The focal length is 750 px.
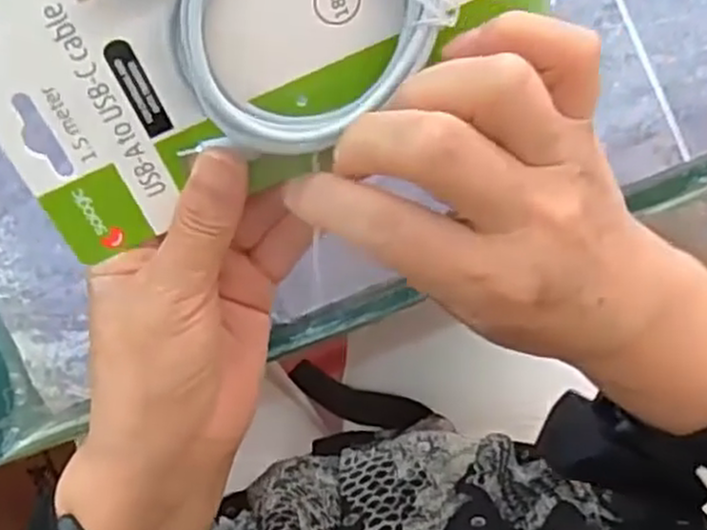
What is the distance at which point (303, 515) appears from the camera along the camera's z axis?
30.6 cm

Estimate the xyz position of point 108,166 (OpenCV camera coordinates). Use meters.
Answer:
(-0.084, -0.033, 0.245)

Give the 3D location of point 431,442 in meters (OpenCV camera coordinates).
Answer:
(0.035, 0.084, 0.364)

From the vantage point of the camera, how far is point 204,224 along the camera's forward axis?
24.6cm

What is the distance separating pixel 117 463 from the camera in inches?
9.86

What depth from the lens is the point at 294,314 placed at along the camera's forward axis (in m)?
0.363

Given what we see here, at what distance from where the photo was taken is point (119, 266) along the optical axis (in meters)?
0.258

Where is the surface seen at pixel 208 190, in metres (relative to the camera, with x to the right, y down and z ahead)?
(-0.049, -0.025, 0.244)

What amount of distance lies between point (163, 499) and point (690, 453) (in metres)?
0.198

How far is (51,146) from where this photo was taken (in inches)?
9.32

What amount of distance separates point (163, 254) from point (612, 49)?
0.249 m

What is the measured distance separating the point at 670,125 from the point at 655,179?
0.088 ft

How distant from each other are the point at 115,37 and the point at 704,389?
23.0 cm

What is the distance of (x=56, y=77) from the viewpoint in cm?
22.4

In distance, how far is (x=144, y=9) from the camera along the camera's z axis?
8.70 inches

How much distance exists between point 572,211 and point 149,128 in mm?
135

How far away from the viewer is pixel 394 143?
210 mm

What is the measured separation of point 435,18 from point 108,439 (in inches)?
6.90
